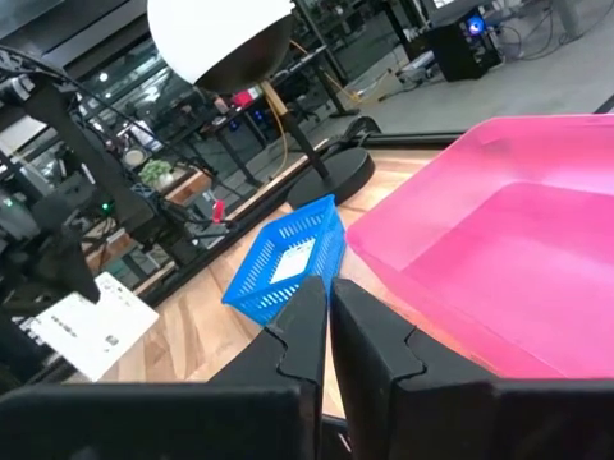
[INFO] the pink bin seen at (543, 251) horizontal side vs hand: Right.
[INFO] the blue basket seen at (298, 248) from gripper fingertips: 17 in.
